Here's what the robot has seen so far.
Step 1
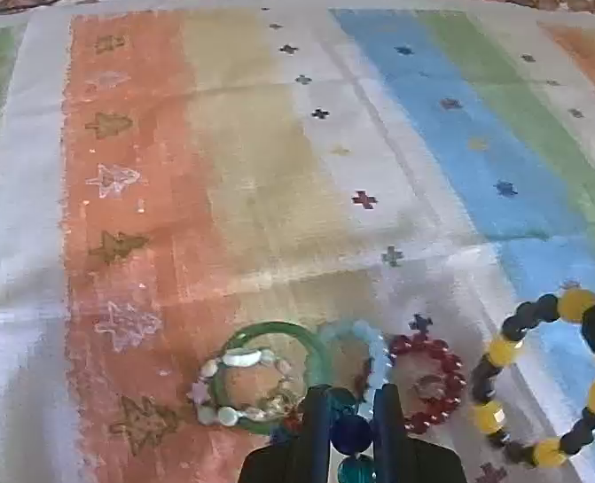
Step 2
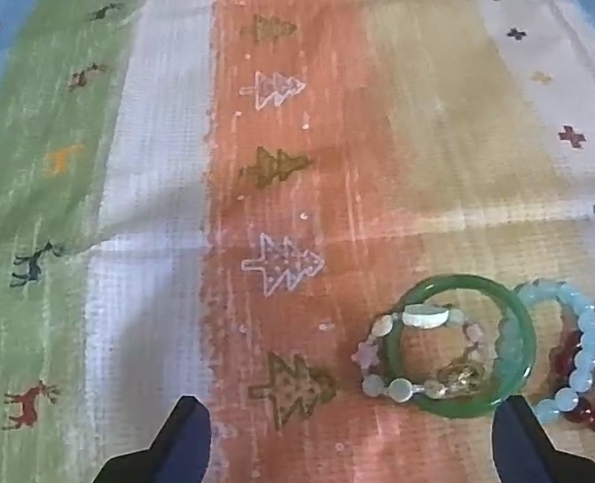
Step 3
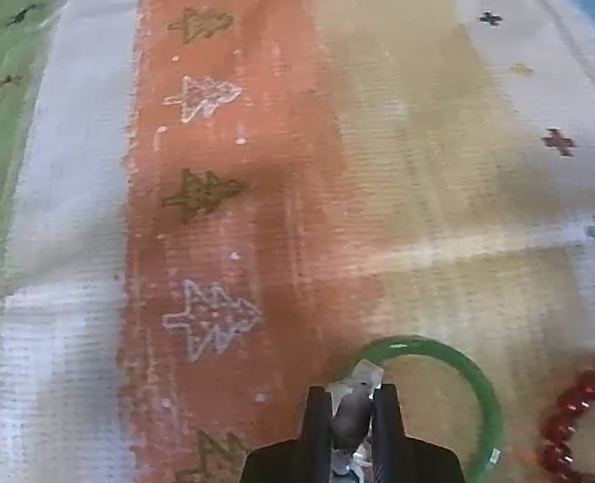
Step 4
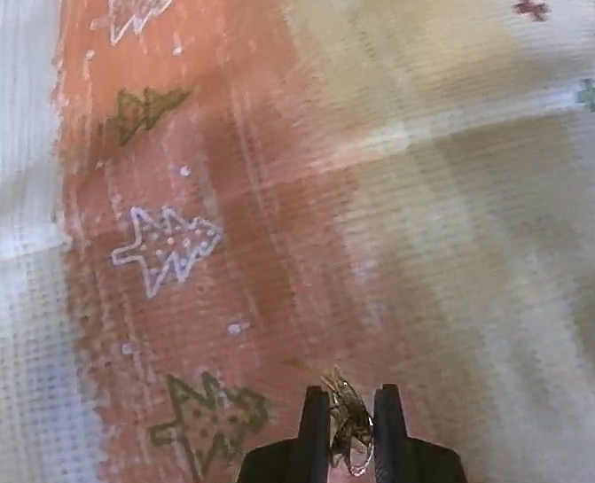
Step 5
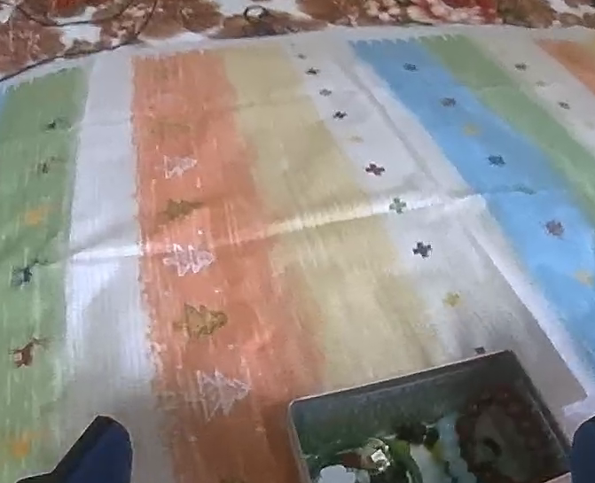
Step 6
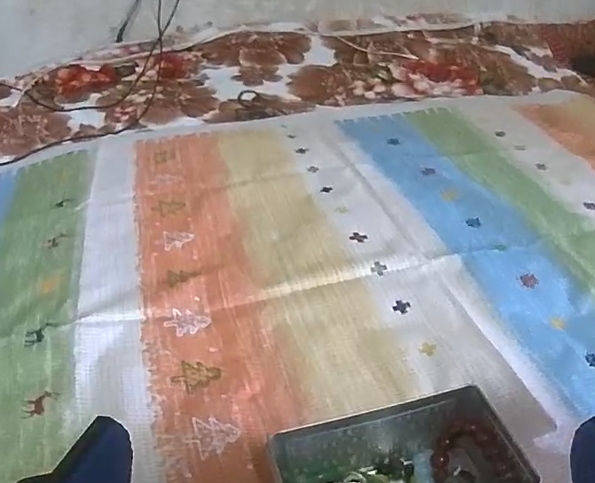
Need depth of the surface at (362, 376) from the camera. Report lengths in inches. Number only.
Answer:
16.9
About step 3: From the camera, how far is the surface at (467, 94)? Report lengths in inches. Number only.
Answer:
11.6
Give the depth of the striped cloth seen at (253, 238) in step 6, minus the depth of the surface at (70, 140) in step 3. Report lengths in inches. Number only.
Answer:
11.9
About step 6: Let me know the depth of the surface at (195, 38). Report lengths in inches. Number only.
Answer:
42.1
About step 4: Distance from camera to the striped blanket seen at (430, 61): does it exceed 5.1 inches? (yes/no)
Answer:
yes
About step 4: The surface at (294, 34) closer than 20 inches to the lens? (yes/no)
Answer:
yes
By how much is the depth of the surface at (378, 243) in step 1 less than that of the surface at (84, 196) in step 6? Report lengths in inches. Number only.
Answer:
10.9
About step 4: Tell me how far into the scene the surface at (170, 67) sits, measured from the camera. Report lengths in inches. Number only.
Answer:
9.3
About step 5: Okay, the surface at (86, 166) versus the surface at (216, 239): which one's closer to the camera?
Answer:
surface at (216, 239)
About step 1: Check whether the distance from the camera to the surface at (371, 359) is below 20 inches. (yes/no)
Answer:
yes
